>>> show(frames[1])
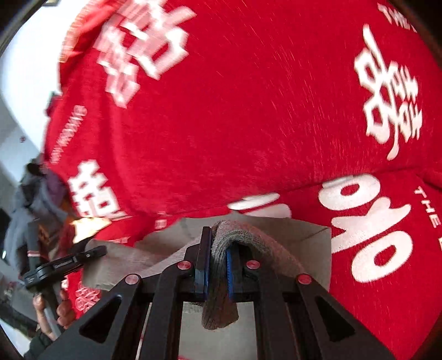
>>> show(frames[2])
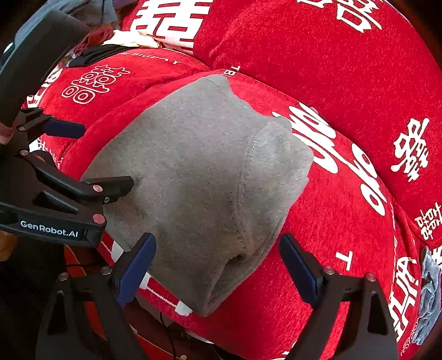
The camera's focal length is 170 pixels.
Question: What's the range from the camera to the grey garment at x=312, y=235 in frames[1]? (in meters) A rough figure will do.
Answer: 0.22

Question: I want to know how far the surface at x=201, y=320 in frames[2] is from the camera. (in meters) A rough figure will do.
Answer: 0.15

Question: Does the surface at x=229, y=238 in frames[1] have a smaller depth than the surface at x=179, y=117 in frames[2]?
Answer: yes

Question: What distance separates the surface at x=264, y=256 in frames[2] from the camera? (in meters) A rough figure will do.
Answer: 0.13

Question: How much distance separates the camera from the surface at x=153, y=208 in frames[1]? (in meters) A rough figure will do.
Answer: 0.43

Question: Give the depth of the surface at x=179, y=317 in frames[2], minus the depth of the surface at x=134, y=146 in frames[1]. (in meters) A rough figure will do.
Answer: -0.16

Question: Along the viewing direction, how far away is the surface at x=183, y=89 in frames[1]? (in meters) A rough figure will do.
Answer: 0.22

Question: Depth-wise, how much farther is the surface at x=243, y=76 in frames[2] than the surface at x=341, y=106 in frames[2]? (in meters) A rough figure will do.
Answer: 0.10

